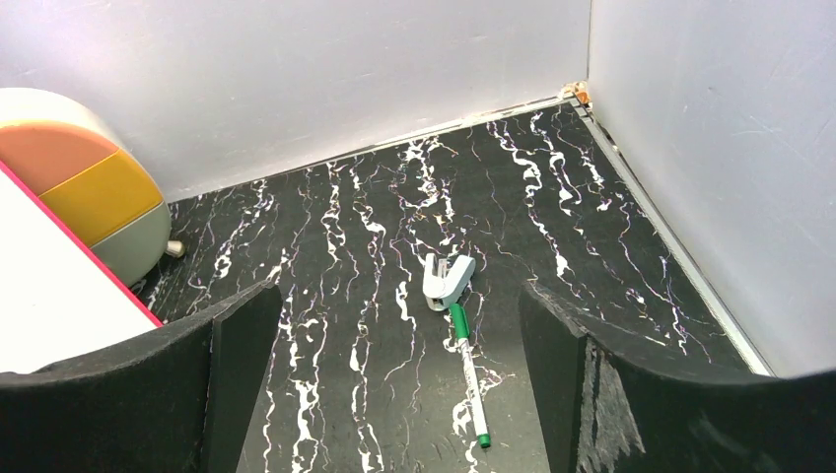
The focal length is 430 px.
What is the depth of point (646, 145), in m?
0.510
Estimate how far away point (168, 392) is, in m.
0.082
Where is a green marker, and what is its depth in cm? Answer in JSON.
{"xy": [456, 310], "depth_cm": 43.6}
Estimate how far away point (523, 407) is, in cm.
37.1
